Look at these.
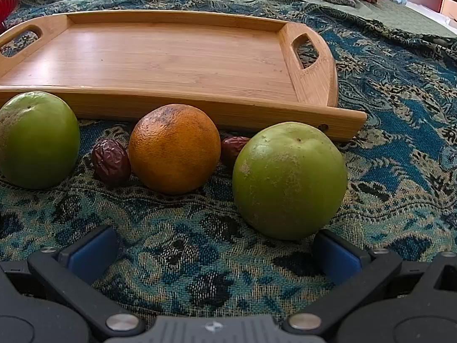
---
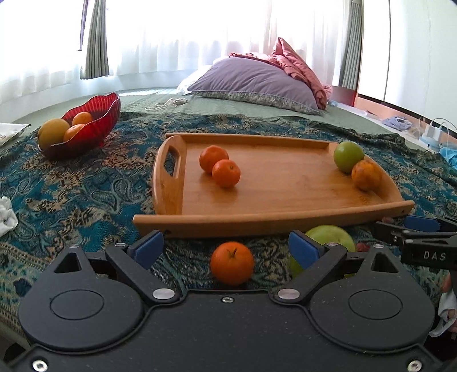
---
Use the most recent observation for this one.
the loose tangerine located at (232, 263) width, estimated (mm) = 34
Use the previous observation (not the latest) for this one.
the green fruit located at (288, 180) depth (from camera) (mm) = 129
